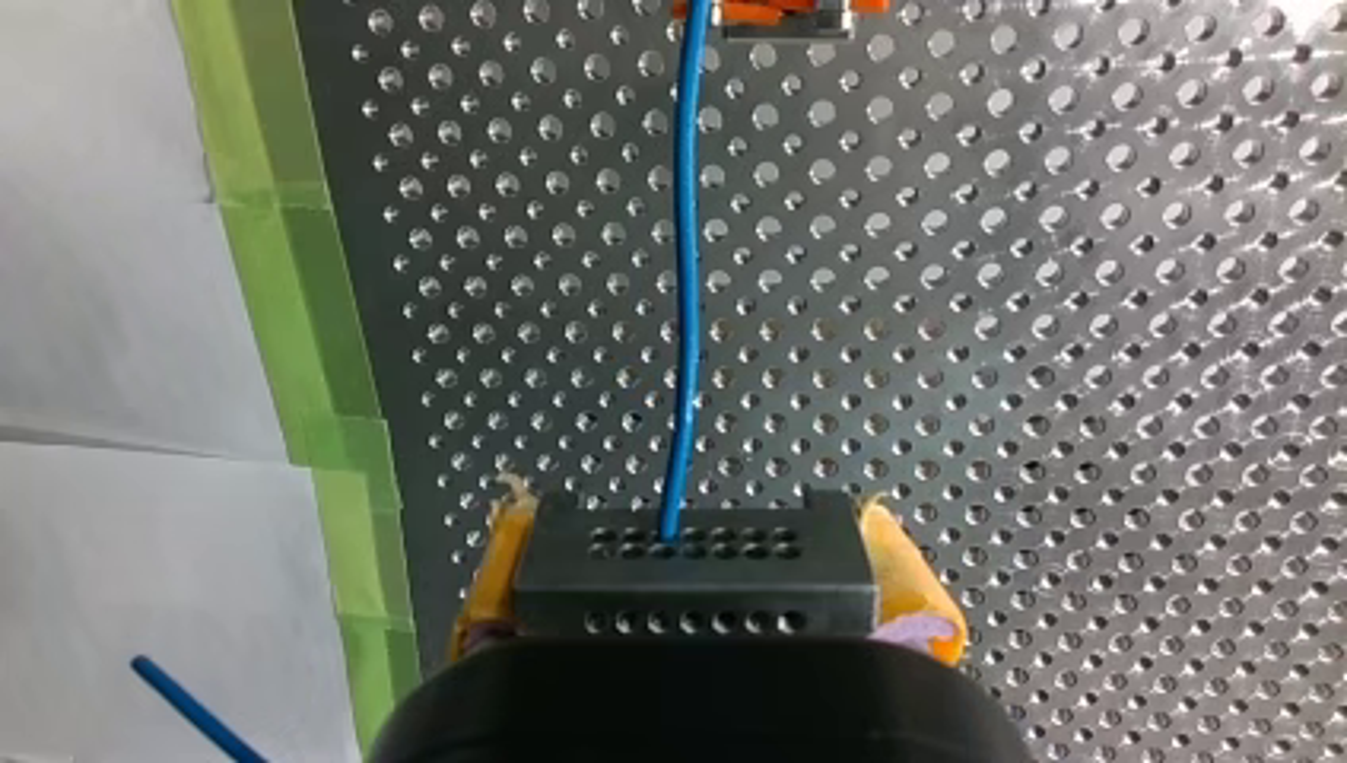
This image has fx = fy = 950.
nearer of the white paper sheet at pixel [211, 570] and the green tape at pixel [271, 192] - The green tape.
